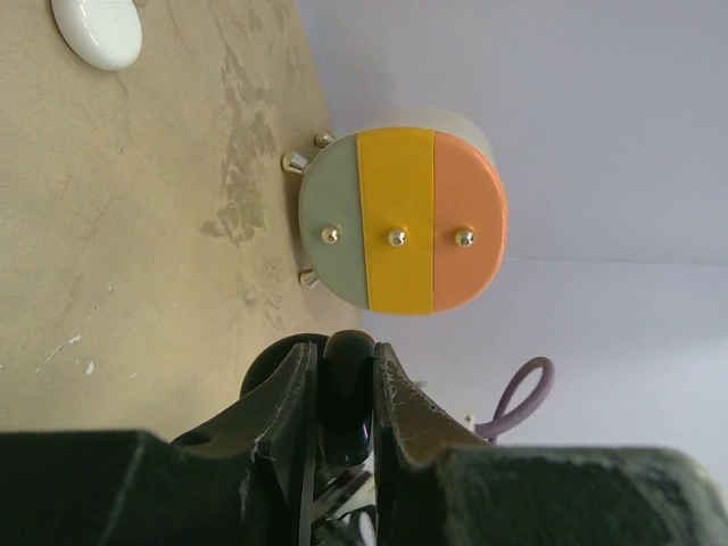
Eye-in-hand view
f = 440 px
the spot at x=633, y=217 vs the spot at x=163, y=188 depth delta:
20.0 inches
the spot at x=118, y=274 vs the spot at x=369, y=424 depth delta:
5.6 inches
the spot at x=300, y=257 vs the spot at x=482, y=163 depth delta:
5.2 inches
the spot at x=460, y=256 distance to camera:
19.7 inches
est. distance the spot at x=118, y=274 to the spot at x=300, y=257:
12.4 inches
